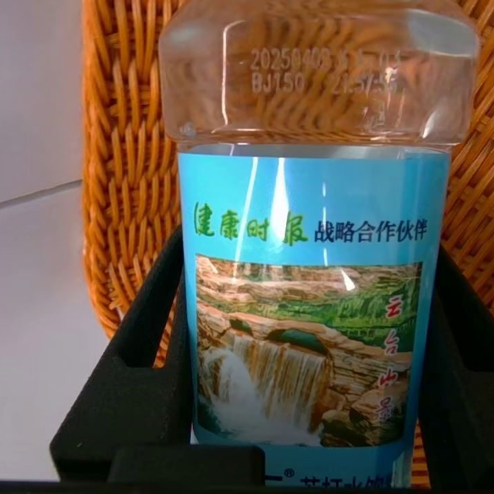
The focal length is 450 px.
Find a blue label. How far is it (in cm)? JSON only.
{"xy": [313, 228], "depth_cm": 7.8}
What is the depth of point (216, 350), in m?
0.089
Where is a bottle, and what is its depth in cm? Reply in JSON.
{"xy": [319, 86], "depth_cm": 7.6}
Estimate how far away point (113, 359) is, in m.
0.086
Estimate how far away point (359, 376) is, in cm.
8.5
